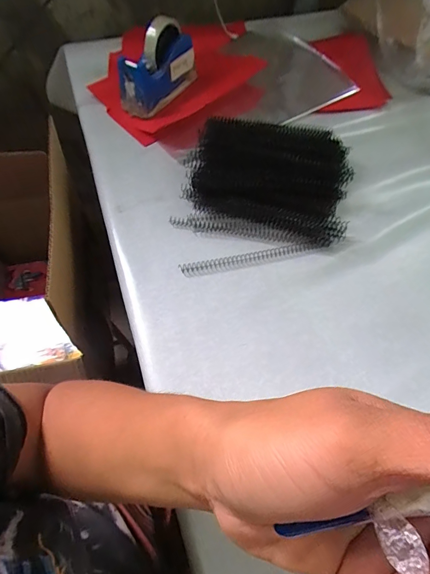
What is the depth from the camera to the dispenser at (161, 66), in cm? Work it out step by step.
Edge pixels: (120, 100), (190, 36)
Real size parallel to the image plane ~ 16.6 cm
Apparent size = sqrt((190 - 120)**2 + (100 - 36)**2) = 95 px
Focal length ~ 360 px
Depth = focal length * real size / apparent size = 360 * 16.6 / 95 = 62.9 cm
